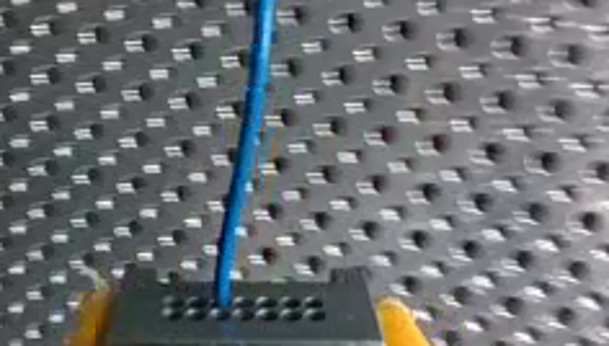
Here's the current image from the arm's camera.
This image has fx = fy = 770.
is the dark grey connector located at 243,326 further away than 2 in from cam
yep
How far off is the surface at 39,220 from the dark grey connector located at 243,326?
approx. 9.6 in
Depth to the surface at 571,277, please.
approx. 12.4 in
Quick one: depth of the surface at 39,220?
approx. 13.2 in
Guess how far the surface at 334,259 is from the lens.
approx. 12.7 in
